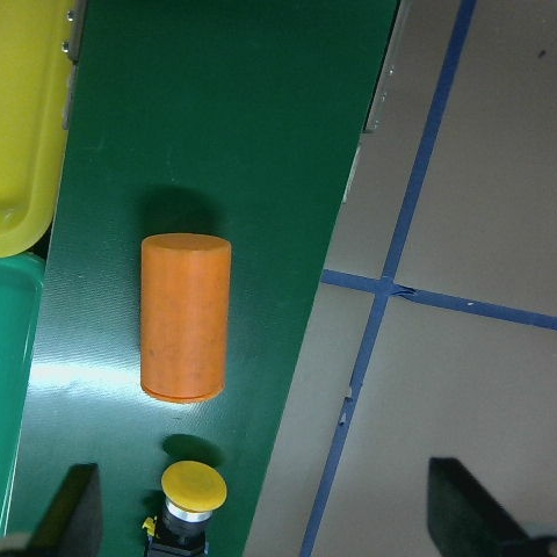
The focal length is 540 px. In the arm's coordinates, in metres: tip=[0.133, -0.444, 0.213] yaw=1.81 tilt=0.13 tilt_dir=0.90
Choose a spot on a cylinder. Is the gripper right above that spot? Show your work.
Cylinder: at (186, 267)
Spot straight below the gripper: (224, 340)
Offset right in the picture ~ -0.019 m
Offset up in the picture ~ 0.042 m
Picture right, in the arm's axes = (cos(yaw), sin(yaw)) = (cos(1.81), sin(1.81)) = (-0.237, 0.972)
Picture up, in the arm's axes = (-sin(yaw), cos(yaw)) = (-0.972, -0.237)
Move = offset right * picture right + offset up * picture up = -0.019 * (-0.237, 0.972) + 0.042 * (-0.972, -0.237) = (-0.036, -0.028) m
Target = tip + move = (0.133, -0.444) + (-0.036, -0.028) = (0.097, -0.472) m
Distance to move = sqrt((-0.036)**2 + (-0.028)**2) = 0.046 m
Lined up (within 0.02 m)? 0.046 >= 0.02, so no
